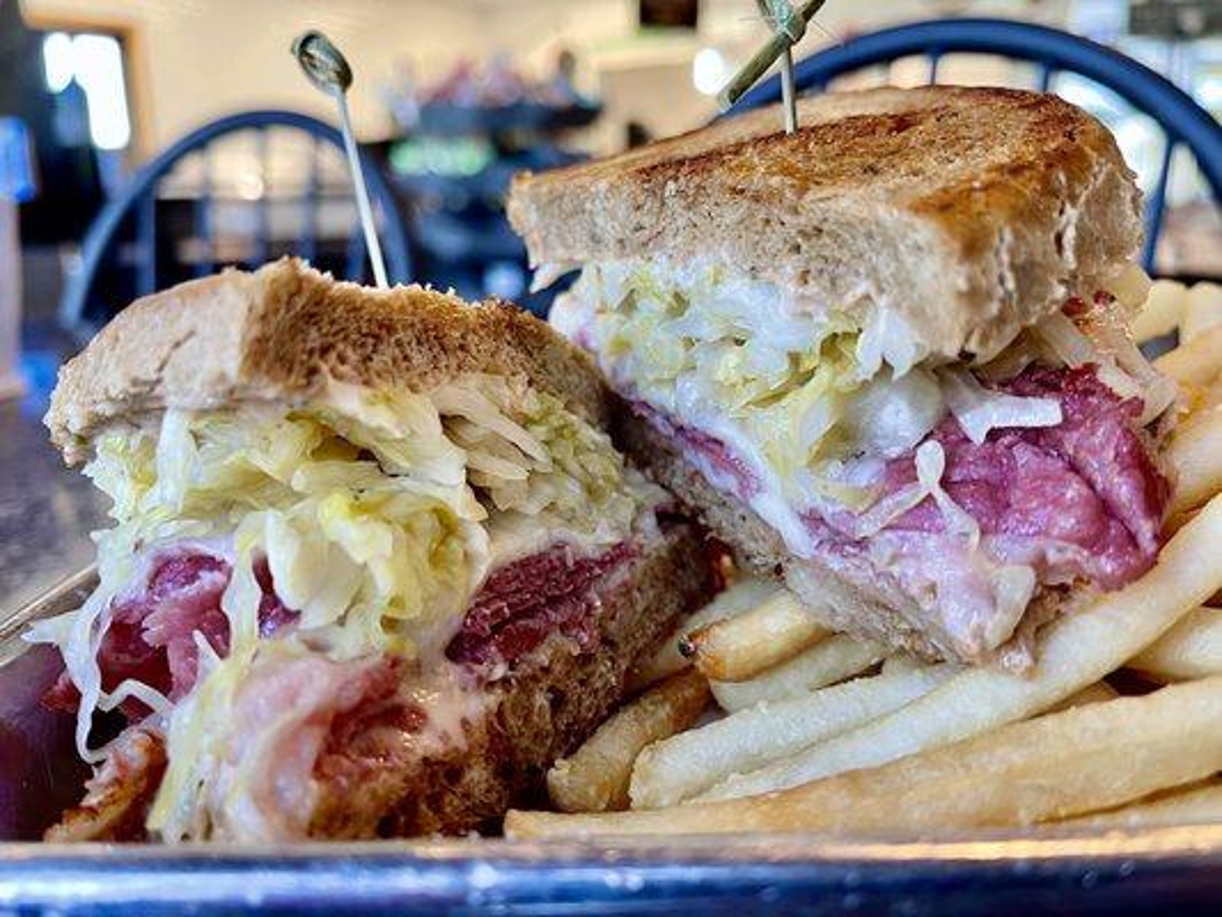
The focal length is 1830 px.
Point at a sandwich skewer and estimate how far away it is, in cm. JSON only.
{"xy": [338, 88], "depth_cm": 35.8}
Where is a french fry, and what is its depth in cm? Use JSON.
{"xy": [769, 734], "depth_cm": 28.7}
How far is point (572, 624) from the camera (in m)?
0.312
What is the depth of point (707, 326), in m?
0.327
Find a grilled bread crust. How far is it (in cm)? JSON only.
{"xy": [867, 207], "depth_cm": 28.1}
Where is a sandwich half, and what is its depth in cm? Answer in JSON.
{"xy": [347, 562], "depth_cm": 28.0}
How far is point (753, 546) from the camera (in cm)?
33.4
